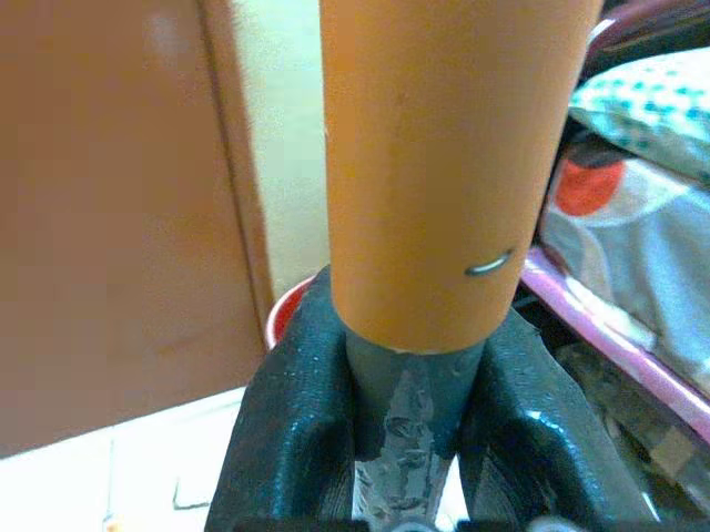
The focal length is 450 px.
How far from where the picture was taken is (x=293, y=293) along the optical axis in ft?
2.694

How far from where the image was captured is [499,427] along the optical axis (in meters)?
0.062

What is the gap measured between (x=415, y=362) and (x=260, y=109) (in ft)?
2.218

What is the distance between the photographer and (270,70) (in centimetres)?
64.3

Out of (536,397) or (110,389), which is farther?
(110,389)

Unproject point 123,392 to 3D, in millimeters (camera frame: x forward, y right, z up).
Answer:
(863, -459, -244)

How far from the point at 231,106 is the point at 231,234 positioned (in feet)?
0.707

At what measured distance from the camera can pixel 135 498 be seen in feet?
2.588

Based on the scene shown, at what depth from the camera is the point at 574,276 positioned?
751 millimetres

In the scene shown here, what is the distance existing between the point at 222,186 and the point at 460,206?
0.711 m

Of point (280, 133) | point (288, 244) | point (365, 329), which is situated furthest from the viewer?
point (288, 244)

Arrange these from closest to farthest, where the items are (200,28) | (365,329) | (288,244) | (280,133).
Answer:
(365,329)
(200,28)
(280,133)
(288,244)

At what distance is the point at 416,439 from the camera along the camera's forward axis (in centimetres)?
7.1

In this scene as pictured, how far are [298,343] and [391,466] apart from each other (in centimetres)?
2.8

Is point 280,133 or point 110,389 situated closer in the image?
point 280,133

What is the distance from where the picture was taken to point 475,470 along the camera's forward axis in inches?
2.73

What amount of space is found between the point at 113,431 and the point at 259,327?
353mm

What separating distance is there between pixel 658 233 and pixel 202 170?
2.166 feet

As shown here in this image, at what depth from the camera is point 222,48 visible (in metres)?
0.603

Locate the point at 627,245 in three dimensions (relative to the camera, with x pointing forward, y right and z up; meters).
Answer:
(0.650, 0.385, 0.031)

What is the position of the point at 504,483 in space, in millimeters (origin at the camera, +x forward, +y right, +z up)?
(63, 20, -30)

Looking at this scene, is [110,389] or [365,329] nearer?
[365,329]

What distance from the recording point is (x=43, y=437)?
0.848 meters
